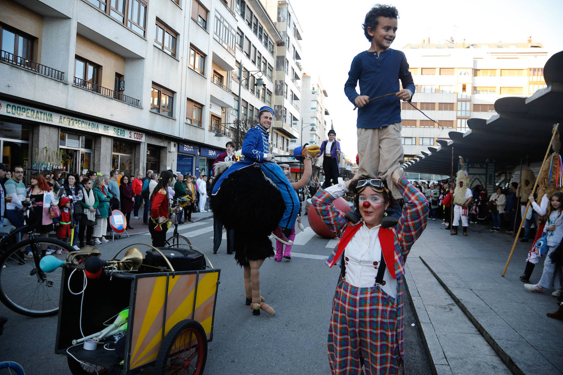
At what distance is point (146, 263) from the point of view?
2983 millimetres

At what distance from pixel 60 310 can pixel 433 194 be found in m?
19.6

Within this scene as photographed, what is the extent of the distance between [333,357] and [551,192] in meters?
6.80

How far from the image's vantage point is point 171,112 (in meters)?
22.7

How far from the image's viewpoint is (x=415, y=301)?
4.96 m

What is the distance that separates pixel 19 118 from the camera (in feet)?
43.5

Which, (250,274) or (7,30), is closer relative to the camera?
(250,274)

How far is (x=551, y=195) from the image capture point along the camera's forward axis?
636cm

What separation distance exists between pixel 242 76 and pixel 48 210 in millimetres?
29206

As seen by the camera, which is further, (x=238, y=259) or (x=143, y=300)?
(x=238, y=259)

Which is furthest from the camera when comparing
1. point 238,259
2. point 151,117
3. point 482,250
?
point 151,117

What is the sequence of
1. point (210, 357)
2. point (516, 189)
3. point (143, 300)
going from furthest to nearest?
point (516, 189) > point (210, 357) > point (143, 300)

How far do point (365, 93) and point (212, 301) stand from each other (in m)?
2.15

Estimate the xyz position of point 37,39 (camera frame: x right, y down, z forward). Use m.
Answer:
(-9.48, -5.77, 14.41)

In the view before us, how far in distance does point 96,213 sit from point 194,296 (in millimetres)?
7197

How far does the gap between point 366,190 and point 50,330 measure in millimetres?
3609

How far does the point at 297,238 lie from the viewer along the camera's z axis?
33.4 feet

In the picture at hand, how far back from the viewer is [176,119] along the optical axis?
2281cm

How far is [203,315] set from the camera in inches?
119

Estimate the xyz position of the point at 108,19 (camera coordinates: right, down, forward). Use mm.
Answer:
(-7776, -7552, 16628)

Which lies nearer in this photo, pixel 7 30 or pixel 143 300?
pixel 143 300

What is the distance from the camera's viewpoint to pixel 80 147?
16.4 metres

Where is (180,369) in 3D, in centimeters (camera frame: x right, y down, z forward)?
(-75, 136, 274)
